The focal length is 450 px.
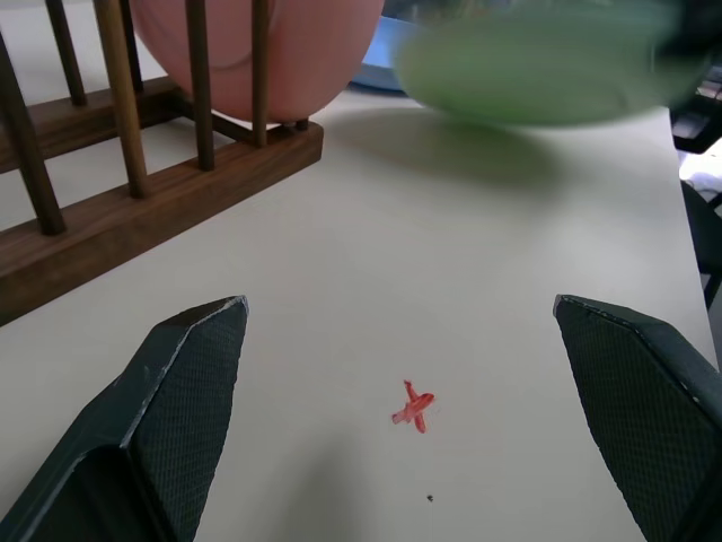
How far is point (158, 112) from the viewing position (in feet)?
0.954

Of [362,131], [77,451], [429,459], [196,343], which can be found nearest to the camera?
[77,451]

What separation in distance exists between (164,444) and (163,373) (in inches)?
0.39

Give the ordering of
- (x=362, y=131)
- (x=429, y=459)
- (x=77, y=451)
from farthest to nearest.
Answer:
(x=362, y=131), (x=429, y=459), (x=77, y=451)

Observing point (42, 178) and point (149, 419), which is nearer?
point (149, 419)

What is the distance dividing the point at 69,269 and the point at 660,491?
192 millimetres

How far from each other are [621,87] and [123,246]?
0.901 feet

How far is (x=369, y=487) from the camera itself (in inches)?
5.45

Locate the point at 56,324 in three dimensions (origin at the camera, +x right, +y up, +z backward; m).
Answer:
(-0.114, -0.019, -0.165)

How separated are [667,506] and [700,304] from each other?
0.755ft

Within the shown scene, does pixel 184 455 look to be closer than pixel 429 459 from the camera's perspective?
Yes

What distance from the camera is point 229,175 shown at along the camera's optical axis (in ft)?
0.748

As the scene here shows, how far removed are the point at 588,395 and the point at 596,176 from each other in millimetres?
313

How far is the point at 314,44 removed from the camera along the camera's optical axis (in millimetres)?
222

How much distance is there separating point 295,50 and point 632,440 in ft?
0.725

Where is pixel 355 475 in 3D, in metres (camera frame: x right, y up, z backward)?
(-0.002, -0.064, -0.140)

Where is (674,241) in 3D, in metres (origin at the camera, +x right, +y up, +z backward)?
(0.210, 0.022, -0.295)

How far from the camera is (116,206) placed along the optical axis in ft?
0.619

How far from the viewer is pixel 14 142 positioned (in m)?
0.147

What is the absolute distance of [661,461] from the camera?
67 mm

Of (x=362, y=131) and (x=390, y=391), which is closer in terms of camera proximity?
(x=390, y=391)

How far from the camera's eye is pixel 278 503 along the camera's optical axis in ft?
0.419

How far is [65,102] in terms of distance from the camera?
0.844 ft
